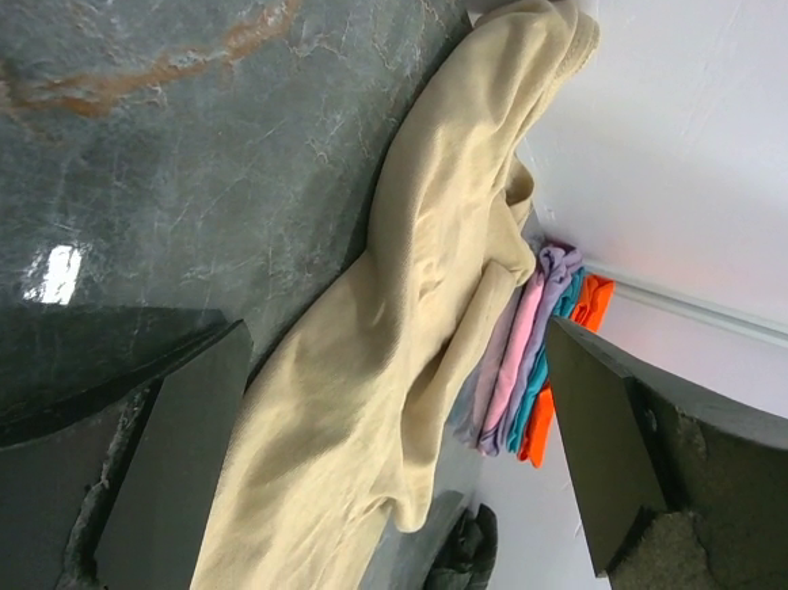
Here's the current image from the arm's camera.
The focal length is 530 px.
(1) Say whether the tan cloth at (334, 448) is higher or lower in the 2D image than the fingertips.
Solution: lower
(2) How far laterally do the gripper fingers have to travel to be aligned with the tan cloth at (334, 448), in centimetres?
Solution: 2.1 to the left
